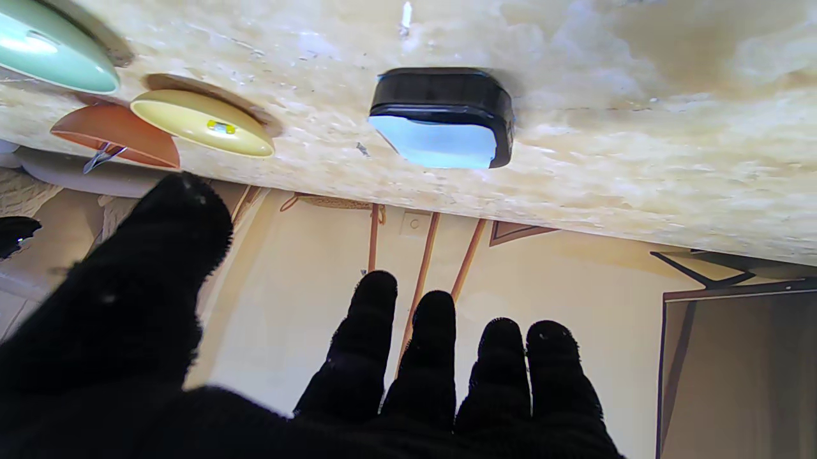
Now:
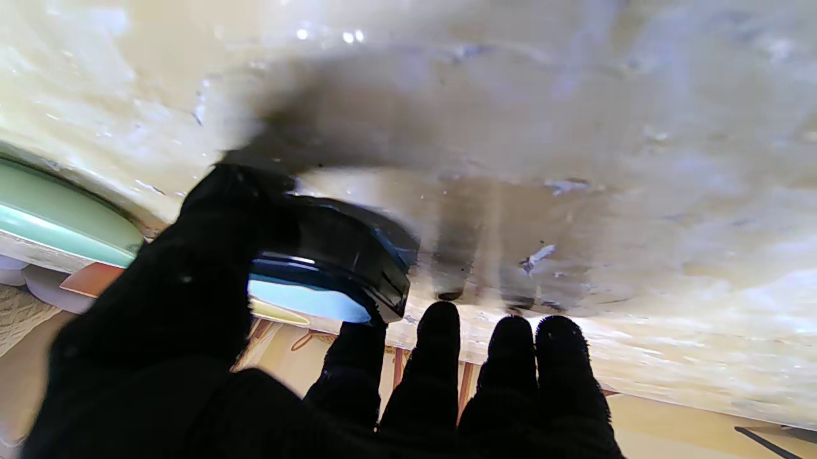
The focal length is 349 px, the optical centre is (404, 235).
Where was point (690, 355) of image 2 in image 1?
[572, 148]
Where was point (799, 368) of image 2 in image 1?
[651, 149]
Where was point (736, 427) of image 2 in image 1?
[652, 252]
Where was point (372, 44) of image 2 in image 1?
out of view
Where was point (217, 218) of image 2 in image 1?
on the gripper
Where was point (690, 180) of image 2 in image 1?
out of view
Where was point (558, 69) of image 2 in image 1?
out of view
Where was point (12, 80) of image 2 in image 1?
out of view
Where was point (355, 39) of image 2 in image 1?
out of view
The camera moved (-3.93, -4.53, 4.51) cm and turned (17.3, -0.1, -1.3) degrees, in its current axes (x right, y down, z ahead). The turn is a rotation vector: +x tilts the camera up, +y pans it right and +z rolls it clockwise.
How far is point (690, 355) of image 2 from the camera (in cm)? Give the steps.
In image 1: (572, 148)
Lens distortion: small
Corrected for the turn = (572, 148) rotated by (-17.3, 0.1, 1.3) degrees = (569, 259)
Parallax in x = 569 - 690 = -121 px
Pixels from centre = 569 - 404 = 165 px
Depth = (focal length * move right - pixels from centre * move ahead) / parallax = (349 * (-3.93) - 165 * 4.51) / (-121) = (-1371.57 - 744.15) / (-121) = -2115.72 / (-121) = 17.5 cm
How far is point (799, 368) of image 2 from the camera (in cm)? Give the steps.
In image 1: (651, 149)
Lens distortion: too large to triangulate
Depth by eye ≈ 15.2 cm
